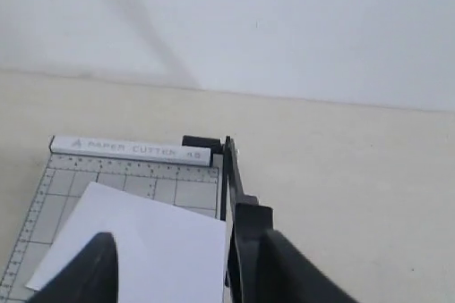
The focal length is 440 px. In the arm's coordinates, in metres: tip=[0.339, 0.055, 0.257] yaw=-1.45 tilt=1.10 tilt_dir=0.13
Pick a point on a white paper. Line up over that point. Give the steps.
White paper: at (170, 246)
Where the gripper would land: below the picture
Error right in the picture ≈ -0.015 m
Error up in the picture ≈ 0.139 m
Picture right, in the arm's axes = (cos(yaw), sin(yaw)) = (cos(-1.45), sin(-1.45)) = (0.121, -0.993)
Picture up, in the arm's axes = (-sin(yaw), cos(yaw)) = (0.993, 0.121)
Move = error right · picture right + error up · picture up = -0.015 · (0.121, -0.993) + 0.139 · (0.993, 0.121) = (0.136, 0.032) m
Target = tip + move = (0.339, 0.055) + (0.136, 0.032) = (0.475, 0.087) m
Length of the move = √(0.136² + 0.032²) = 0.140 m
Already lined up (within 0.02 m)? 0.140 ≥ 0.02, so no
